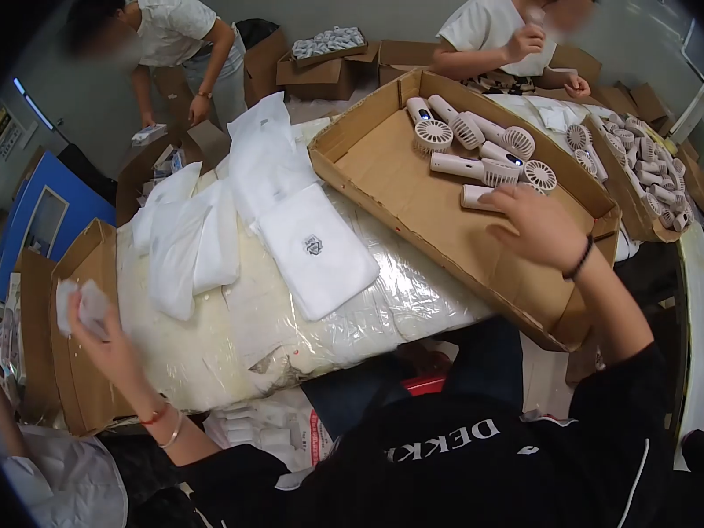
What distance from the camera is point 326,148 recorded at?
39.1 centimetres

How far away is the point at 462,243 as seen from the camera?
0.362 metres

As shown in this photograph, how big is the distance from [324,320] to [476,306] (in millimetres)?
207

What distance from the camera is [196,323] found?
373mm

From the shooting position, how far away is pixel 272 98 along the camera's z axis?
44.7cm

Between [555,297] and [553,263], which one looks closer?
[553,263]

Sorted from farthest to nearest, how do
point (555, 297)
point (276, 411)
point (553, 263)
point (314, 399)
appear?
1. point (276, 411)
2. point (314, 399)
3. point (555, 297)
4. point (553, 263)

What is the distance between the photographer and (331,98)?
1.662 m

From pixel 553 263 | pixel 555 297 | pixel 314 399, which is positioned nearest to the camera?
pixel 553 263

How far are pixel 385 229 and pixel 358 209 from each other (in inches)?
2.06

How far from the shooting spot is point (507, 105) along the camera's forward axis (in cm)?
46.3

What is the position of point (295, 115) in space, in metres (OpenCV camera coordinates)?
(-0.418, -1.066, 1.703)

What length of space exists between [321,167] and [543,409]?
1268 mm

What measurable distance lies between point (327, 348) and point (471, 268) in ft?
0.735

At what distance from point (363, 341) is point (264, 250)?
7.77 inches

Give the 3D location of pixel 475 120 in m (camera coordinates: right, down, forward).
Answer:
(0.213, -0.257, 0.391)

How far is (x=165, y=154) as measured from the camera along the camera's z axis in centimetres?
100.8

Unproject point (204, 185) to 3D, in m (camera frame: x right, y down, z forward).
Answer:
(-0.308, -0.165, 0.484)

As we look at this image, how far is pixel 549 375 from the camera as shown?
2.912ft

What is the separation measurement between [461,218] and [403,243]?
98 millimetres

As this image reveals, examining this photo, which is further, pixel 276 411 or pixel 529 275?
pixel 276 411

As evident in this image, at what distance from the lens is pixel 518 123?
1.176 ft

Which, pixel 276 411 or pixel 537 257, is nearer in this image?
pixel 537 257
